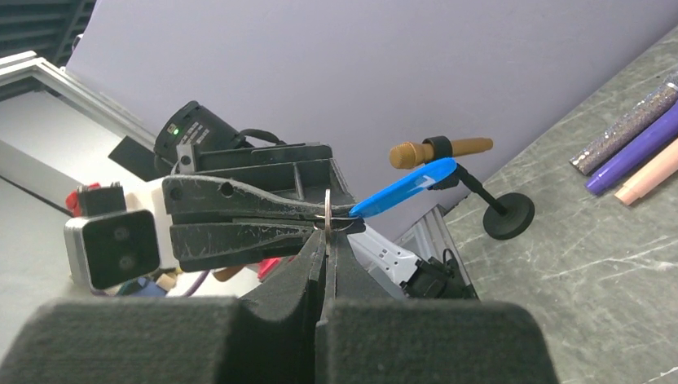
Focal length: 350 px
1. Where along the depth axis is point (x=301, y=54), counting from the camera? A rough figure will do. Write numbers in words.
Seventy-four centimetres.
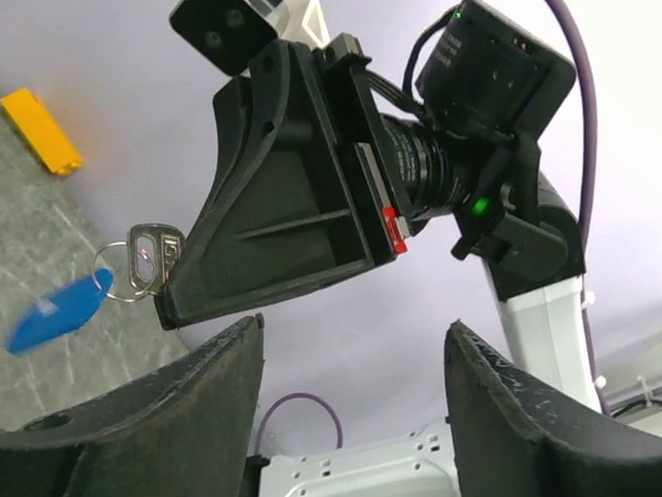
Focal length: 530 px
2. Where along the depth axis is point (x=165, y=39), counting from the camera? A rough figure will do. Write numbers in words.
Sixty-six centimetres.
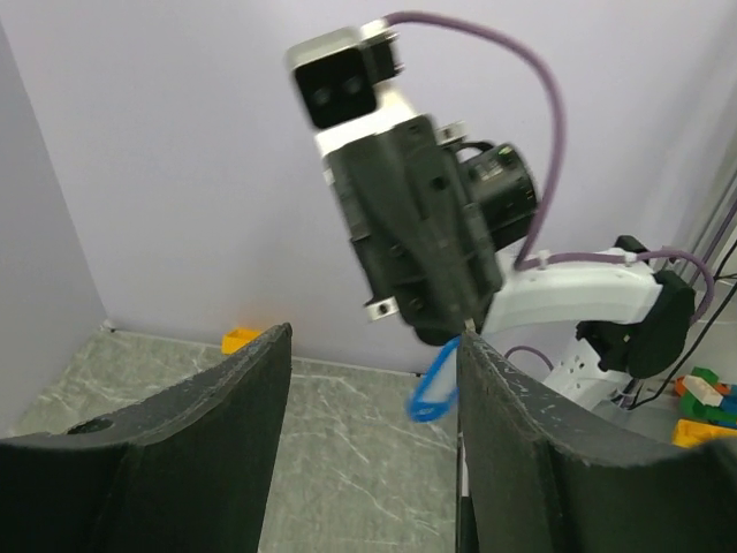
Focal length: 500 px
3. Where along the depth axis is point (x=380, y=210), counting from the camera? A rough figure will do. Write numbers in words.
Twenty-four centimetres.
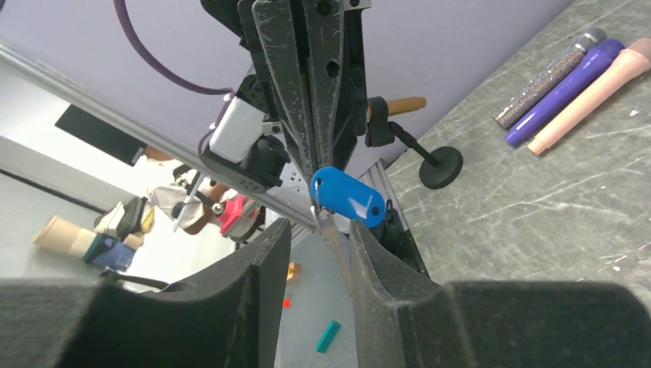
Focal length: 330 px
4. Where along the depth axis is point (x=31, y=156), counting from the camera? A rough figure will do. Write numbers in words.
Two hundred sixty-two centimetres.
